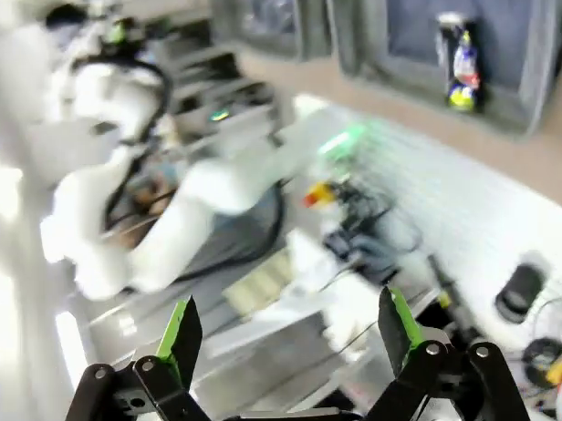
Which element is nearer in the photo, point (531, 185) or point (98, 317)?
point (531, 185)

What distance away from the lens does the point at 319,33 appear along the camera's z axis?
476 mm

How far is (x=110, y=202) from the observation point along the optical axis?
0.701m

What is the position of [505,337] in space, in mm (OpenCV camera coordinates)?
(557, 312, 649)

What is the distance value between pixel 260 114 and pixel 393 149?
204.8cm

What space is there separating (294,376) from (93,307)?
91.05 inches

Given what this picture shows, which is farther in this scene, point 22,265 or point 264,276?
point 264,276

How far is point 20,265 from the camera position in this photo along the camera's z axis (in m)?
2.415

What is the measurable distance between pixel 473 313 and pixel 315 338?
2902mm

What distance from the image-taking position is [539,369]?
21.25 inches

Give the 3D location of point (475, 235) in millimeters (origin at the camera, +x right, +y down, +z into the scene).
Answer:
(414, 52, 627)

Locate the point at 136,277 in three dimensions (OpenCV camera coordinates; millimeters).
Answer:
(-313, 144, 668)

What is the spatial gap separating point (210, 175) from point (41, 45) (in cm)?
535.1

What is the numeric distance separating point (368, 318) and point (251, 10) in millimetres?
908

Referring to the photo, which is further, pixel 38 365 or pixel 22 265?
pixel 22 265

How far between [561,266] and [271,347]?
3.234 metres

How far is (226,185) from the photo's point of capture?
66.6 centimetres

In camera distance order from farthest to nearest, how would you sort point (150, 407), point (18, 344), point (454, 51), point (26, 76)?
point (26, 76) → point (18, 344) → point (454, 51) → point (150, 407)

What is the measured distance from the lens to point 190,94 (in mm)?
2043

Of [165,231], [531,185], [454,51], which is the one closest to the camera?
[454,51]

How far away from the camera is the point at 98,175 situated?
26.40 inches

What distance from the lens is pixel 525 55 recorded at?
268mm

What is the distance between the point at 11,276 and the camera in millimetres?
2128
